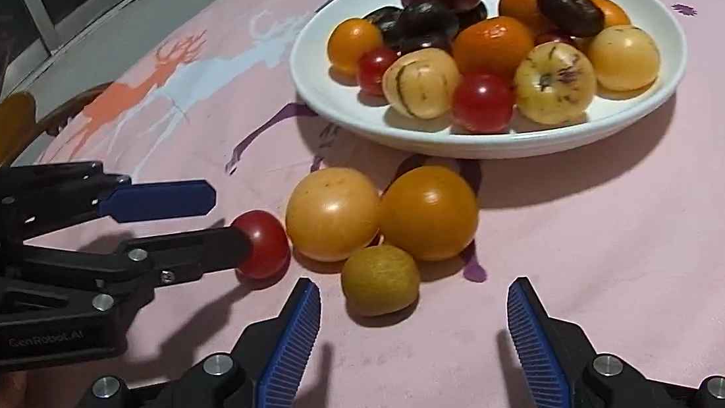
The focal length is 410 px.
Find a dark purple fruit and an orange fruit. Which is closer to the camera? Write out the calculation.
Dark purple fruit: at (564, 6), depth ≈ 19.6 cm
Orange fruit: at (429, 211), depth ≈ 14.6 cm
Comparison: 14.6 < 19.6
Closer: orange fruit
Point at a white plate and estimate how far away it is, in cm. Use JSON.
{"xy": [663, 24], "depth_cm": 21.7}
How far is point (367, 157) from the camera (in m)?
0.214
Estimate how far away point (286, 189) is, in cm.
21.1
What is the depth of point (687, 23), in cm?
27.3
